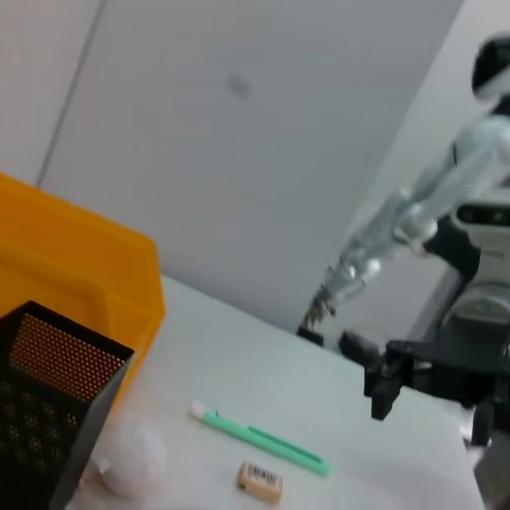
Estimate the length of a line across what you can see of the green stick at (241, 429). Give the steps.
True size ≈ 12.8 cm
Opposite edges: (190, 407), (330, 469)
Size in pixels = sqrt((330 - 190)^2 + (469 - 407)^2) = 153 px
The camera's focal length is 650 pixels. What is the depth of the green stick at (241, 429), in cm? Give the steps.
Depth = focal length * true size / size in pixels = 650 * 12.8 / 153 = 54.4 cm
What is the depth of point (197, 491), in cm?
46.3
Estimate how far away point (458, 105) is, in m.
2.330
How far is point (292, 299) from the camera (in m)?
0.854
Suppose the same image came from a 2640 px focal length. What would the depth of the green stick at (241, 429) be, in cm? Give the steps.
Depth = focal length * true size / size in pixels = 2640 * 12.8 / 153 = 220.9 cm
